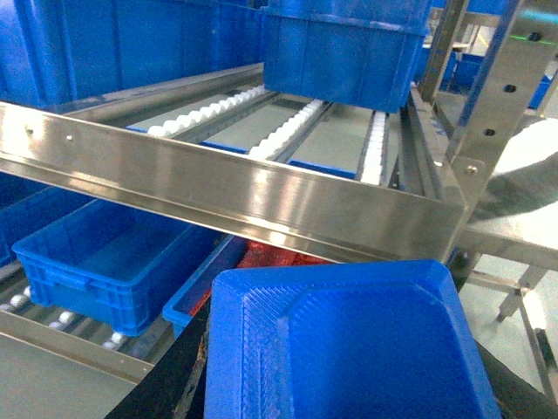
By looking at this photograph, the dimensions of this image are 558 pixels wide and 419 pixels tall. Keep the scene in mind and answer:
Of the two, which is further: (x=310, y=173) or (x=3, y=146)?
(x=3, y=146)

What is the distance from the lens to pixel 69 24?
0.447 meters

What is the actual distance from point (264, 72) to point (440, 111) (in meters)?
0.470

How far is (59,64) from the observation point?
1.483 ft

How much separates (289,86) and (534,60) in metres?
0.538

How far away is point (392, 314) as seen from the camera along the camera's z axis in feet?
0.207

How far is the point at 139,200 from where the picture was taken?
0.431 meters

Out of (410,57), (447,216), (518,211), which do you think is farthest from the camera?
(410,57)

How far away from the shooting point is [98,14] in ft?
1.603

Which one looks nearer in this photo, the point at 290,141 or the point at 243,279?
the point at 243,279

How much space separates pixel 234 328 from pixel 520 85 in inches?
16.42

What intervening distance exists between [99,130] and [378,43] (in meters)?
0.565

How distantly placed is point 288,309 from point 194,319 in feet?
0.091

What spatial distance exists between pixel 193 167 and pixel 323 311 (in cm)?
34.5

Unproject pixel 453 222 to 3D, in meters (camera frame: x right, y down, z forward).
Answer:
(0.157, 0.003, 0.330)

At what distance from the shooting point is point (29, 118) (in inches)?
16.19

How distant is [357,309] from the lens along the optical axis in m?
0.063

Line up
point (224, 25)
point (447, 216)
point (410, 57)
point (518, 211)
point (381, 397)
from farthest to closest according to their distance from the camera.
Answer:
point (224, 25), point (410, 57), point (518, 211), point (447, 216), point (381, 397)

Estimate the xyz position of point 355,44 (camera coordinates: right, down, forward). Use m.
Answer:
(0.141, -0.359, 0.720)

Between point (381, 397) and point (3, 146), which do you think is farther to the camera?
point (3, 146)

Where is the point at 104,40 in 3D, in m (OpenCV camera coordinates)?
(-0.266, -0.261, 0.510)

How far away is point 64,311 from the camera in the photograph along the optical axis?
2.806 ft

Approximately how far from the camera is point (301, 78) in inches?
30.96
